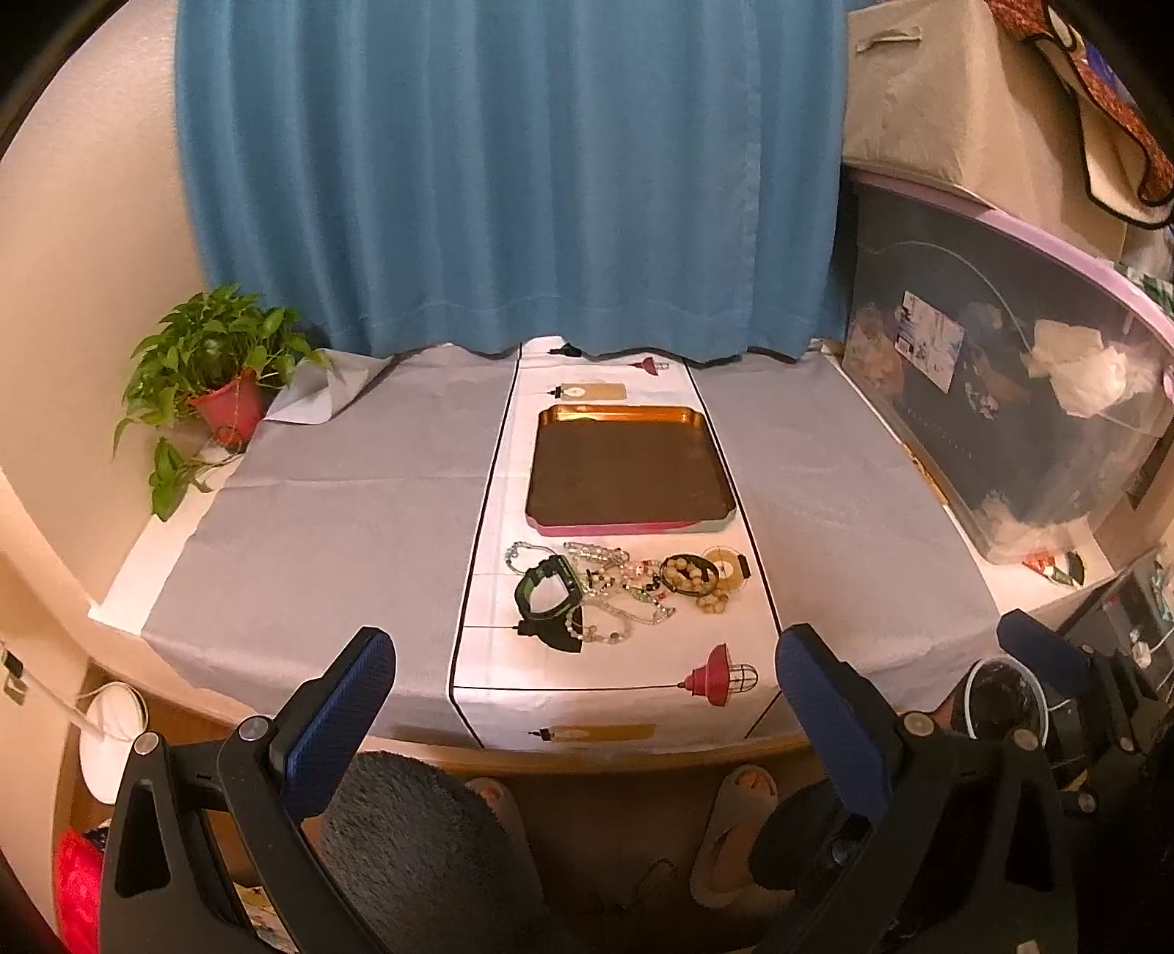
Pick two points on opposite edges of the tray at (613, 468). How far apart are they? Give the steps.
Physical size ≈ 26.0 cm
Edge pixels: (531, 470), (724, 470)
Size in the image = 724 − 531 = 193 px
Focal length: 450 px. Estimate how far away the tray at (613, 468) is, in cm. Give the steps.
Depth = focal length × physical size ÷ size in the image = 450 × 26.0 ÷ 193 = 60.6 cm
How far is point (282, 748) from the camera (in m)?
0.060
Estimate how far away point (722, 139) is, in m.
0.509
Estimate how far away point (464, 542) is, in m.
0.514
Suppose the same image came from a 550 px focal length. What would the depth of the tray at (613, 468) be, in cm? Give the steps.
Depth = focal length × physical size ÷ size in the image = 550 × 26.0 ÷ 193 = 74.1 cm
